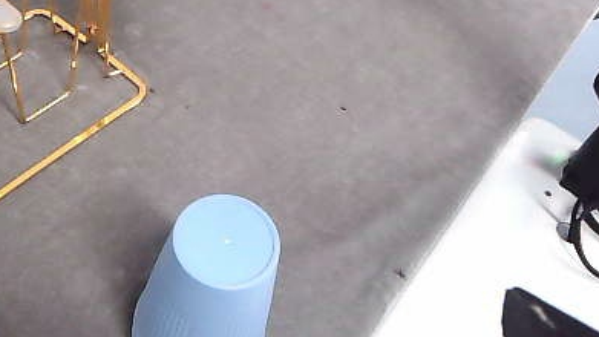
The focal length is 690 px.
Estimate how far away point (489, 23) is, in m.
0.724
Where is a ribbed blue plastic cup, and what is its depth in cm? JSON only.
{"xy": [204, 304], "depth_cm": 35.5}
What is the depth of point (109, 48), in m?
0.599
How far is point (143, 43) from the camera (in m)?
0.611
